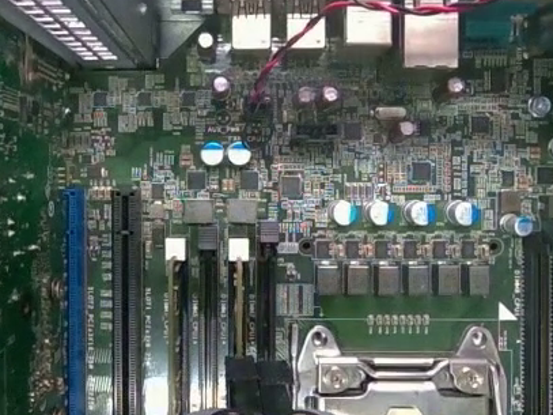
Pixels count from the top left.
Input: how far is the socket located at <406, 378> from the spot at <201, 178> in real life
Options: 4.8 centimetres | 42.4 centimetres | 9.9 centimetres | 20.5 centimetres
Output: 9.9 centimetres
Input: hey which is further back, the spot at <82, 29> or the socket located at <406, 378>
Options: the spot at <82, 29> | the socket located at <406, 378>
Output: the socket located at <406, 378>
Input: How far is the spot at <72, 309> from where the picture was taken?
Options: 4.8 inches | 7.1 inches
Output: 7.1 inches
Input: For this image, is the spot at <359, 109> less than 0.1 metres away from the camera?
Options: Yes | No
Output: No
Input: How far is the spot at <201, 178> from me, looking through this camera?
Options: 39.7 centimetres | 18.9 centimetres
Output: 18.9 centimetres
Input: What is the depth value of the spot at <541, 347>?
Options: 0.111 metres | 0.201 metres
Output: 0.201 metres
